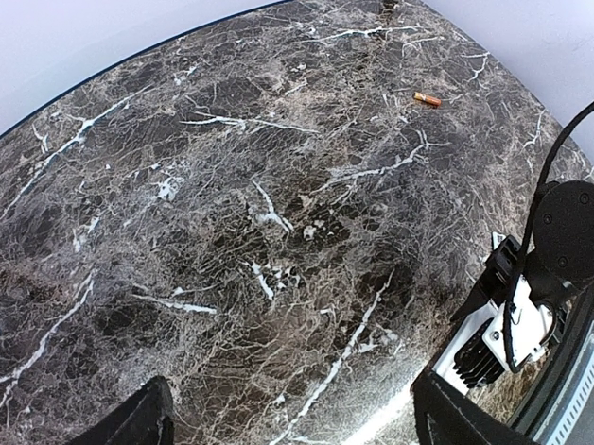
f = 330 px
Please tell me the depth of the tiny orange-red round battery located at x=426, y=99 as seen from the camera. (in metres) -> approx. 0.442 metres
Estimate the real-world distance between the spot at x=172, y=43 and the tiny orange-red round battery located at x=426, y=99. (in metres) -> approx. 0.399 metres
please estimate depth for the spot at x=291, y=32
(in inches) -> approx. 18.4 inches
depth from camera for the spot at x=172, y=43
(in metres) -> approx. 0.425 metres
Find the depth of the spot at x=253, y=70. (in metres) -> approx. 0.419 metres
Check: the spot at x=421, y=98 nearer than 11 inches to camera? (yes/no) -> no
